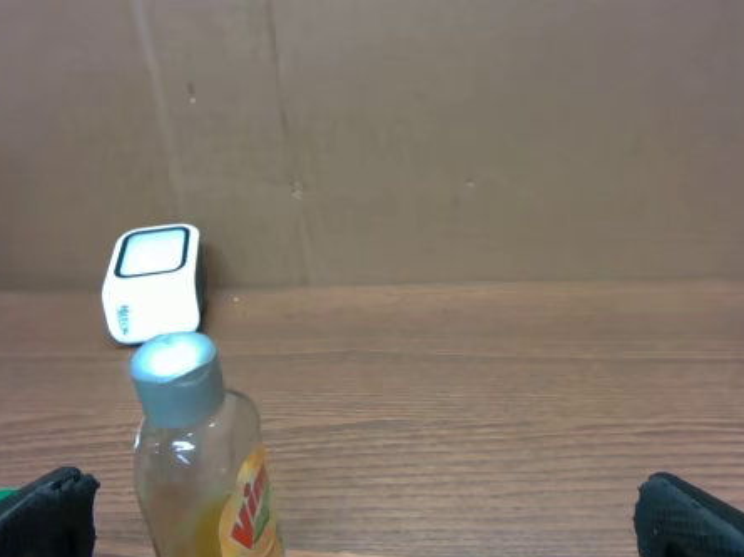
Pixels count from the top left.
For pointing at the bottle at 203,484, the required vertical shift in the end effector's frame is down.
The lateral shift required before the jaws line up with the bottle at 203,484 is 2.6 in left.
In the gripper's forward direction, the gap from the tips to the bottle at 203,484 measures 3.3 in.
